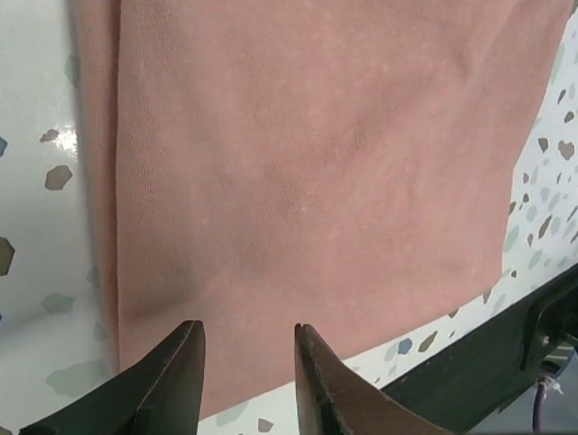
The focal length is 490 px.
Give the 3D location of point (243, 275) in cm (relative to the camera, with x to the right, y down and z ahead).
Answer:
(-1.7, 2.2, 18.3)

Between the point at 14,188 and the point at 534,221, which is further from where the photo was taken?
the point at 534,221

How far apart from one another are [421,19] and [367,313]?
0.420ft

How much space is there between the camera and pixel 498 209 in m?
0.28

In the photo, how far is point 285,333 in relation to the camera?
207 millimetres

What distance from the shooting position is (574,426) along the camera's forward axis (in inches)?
26.06

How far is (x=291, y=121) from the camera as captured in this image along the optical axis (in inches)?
6.79

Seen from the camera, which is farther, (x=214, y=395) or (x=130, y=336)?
(x=214, y=395)

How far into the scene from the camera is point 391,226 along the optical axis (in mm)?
219

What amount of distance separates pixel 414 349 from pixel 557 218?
0.17 meters

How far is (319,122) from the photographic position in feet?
0.59

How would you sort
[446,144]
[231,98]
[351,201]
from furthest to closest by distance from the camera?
1. [446,144]
2. [351,201]
3. [231,98]

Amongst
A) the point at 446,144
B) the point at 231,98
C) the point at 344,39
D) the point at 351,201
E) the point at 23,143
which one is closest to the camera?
the point at 23,143

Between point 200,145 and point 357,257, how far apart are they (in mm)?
93

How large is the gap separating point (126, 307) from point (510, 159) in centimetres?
20.8

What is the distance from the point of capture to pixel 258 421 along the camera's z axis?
0.788ft

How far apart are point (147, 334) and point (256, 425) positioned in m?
0.10

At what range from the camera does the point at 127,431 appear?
0.227ft

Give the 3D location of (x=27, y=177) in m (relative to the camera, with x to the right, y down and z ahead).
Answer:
(-0.074, -0.011, 0.137)

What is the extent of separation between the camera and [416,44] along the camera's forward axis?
0.628ft

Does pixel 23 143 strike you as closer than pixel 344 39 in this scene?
Yes

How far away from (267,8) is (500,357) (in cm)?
35.8

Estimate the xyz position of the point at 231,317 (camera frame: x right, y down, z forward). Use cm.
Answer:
(-2.2, 3.8, 18.7)
